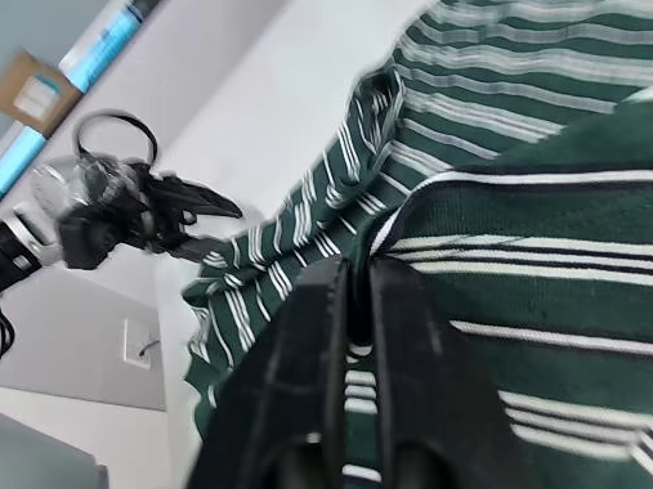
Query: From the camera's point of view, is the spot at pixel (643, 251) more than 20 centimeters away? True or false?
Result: False
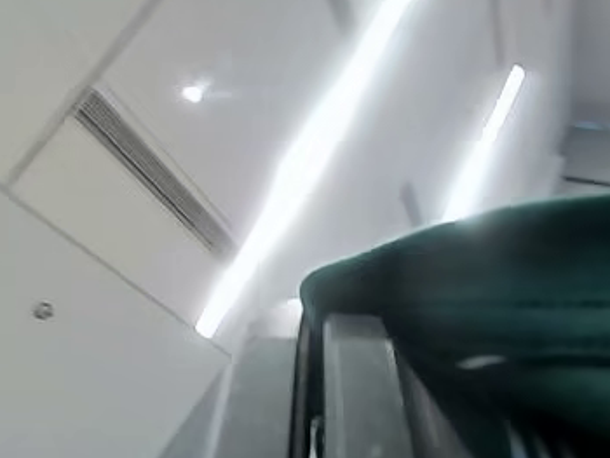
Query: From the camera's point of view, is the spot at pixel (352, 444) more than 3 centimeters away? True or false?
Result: True
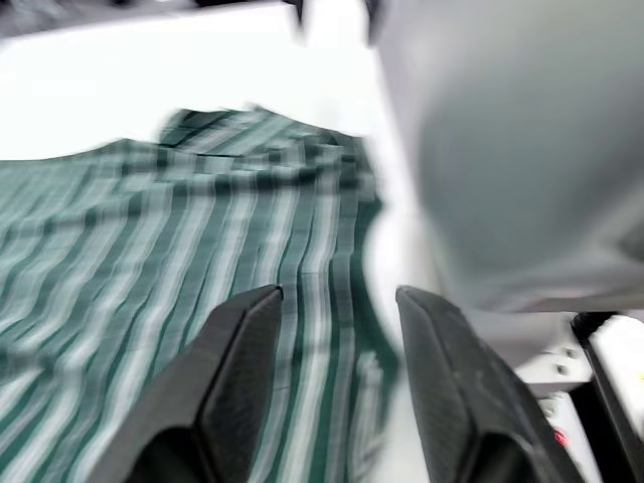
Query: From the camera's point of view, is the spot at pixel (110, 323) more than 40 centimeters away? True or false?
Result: False
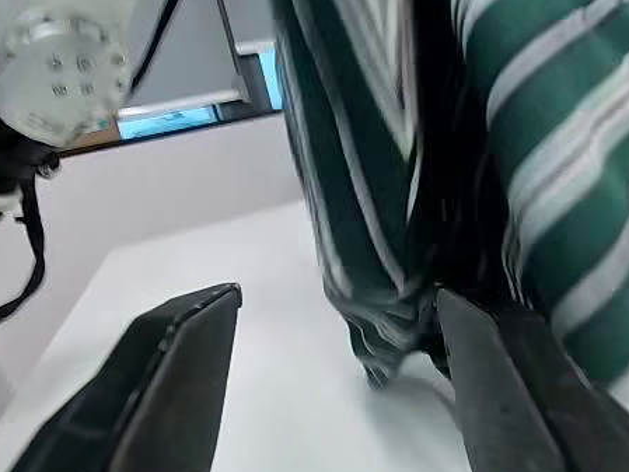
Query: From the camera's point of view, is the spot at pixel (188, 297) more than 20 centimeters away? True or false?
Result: False
